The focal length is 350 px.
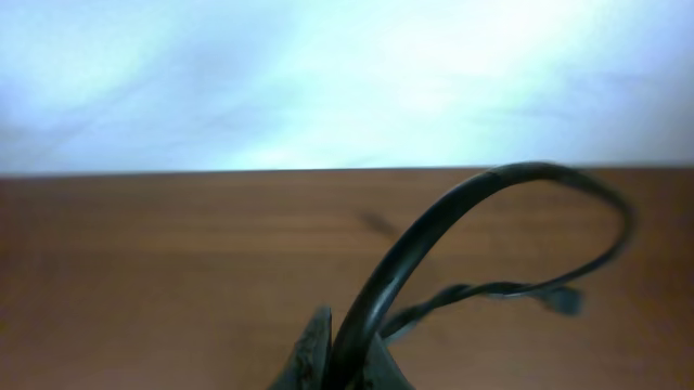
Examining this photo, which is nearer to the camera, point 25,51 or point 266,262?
point 25,51

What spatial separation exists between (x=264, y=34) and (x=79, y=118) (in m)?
0.333

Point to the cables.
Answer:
(434, 222)

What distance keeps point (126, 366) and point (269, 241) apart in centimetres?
26.4

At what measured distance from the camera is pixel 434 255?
1.695ft

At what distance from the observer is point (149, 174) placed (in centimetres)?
64.5

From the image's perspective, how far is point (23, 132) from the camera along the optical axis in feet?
1.775

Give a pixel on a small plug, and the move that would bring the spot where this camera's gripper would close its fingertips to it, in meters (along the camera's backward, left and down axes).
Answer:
(558, 298), offset (-0.375, -0.289, 0.105)

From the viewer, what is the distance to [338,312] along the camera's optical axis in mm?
496

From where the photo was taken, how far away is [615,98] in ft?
1.397

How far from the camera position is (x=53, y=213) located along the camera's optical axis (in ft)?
2.070

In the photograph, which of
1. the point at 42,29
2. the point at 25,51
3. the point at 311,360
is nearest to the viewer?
the point at 311,360

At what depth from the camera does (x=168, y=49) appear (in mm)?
386

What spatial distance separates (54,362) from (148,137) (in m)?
0.356

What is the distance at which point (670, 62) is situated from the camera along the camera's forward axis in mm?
375

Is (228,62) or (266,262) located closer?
(228,62)

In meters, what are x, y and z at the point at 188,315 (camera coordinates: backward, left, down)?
(-0.519, 0.231, 0.180)

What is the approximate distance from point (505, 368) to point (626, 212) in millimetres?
294

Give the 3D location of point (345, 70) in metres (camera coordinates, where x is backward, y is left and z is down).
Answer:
(-0.405, -0.002, -0.142)
